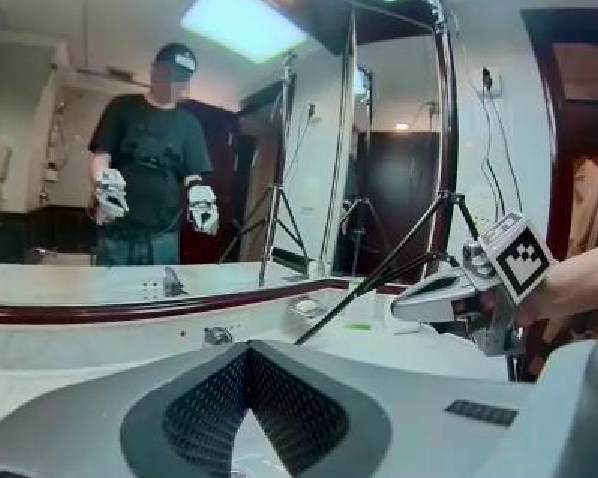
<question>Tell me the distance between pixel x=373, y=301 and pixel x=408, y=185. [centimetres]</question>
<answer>52.4 centimetres</answer>
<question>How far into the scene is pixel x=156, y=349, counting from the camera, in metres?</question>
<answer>0.353 metres</answer>
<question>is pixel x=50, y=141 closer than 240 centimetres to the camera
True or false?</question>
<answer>True</answer>
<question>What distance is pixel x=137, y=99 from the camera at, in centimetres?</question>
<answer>66.4 centimetres</answer>
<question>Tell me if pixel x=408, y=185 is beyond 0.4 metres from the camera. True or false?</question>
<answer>True</answer>
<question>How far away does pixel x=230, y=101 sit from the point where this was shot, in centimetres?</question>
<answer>166.5 centimetres</answer>
